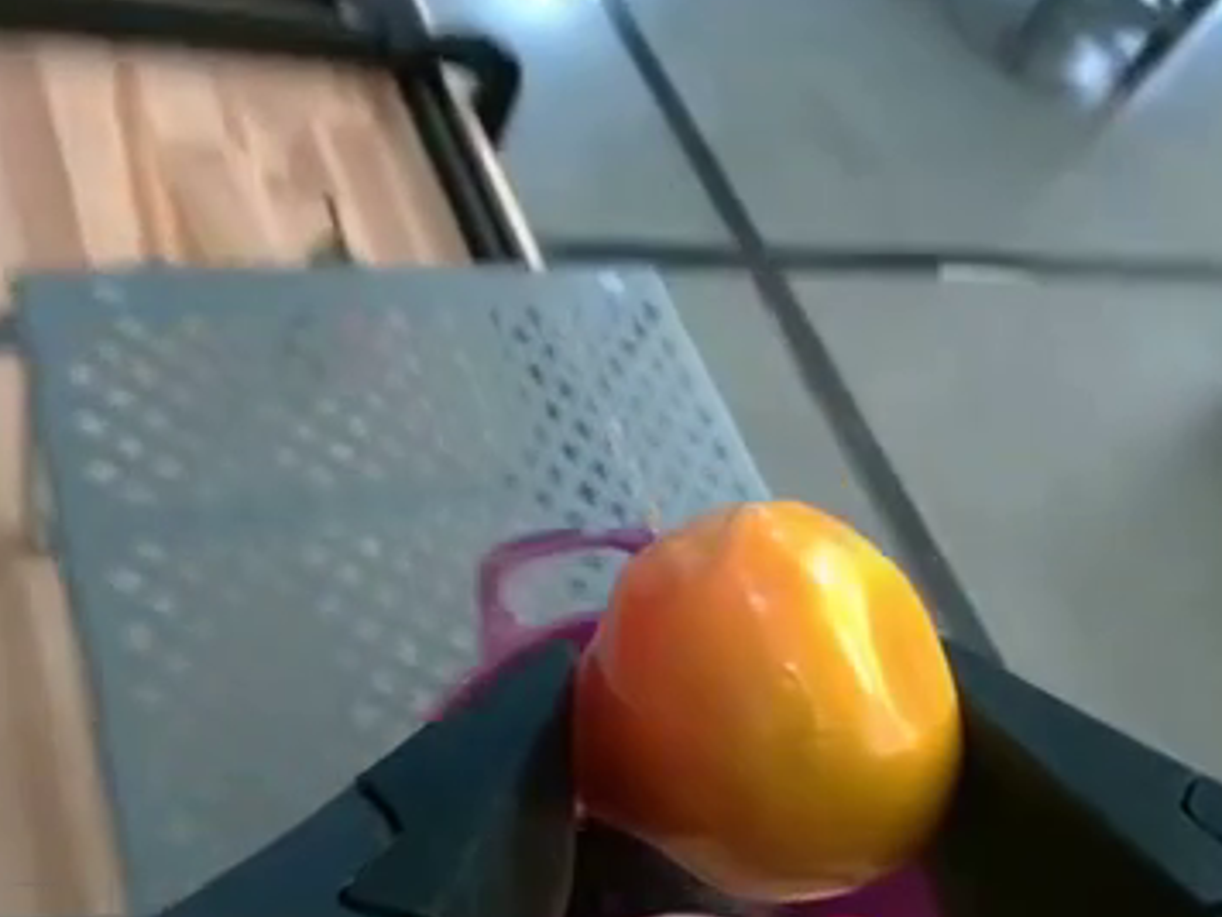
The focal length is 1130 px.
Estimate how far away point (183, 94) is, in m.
0.567
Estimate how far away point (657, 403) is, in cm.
38.7
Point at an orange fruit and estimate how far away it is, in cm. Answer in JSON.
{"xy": [767, 709], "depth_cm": 8.1}
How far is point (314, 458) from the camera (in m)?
0.318
